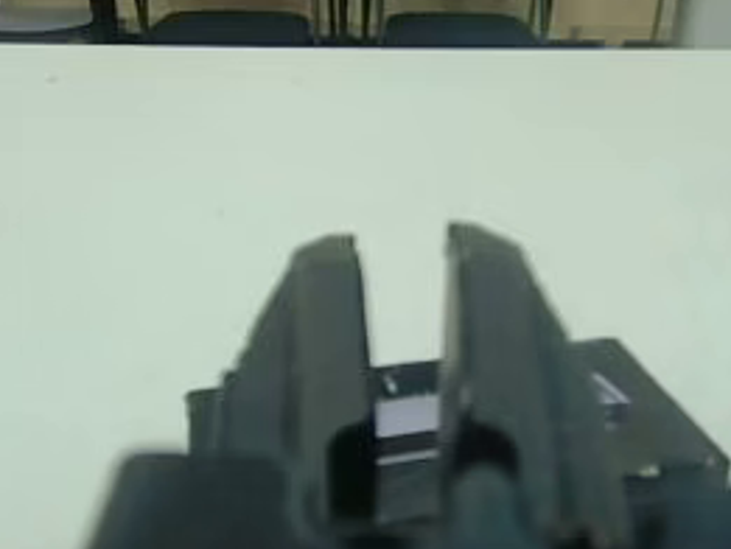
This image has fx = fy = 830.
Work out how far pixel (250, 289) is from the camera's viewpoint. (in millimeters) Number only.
309
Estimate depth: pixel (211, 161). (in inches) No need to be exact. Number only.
17
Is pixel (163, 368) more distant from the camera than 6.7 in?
yes
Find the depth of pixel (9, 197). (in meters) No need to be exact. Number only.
0.38
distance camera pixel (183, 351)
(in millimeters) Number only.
273
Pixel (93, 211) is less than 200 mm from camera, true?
no
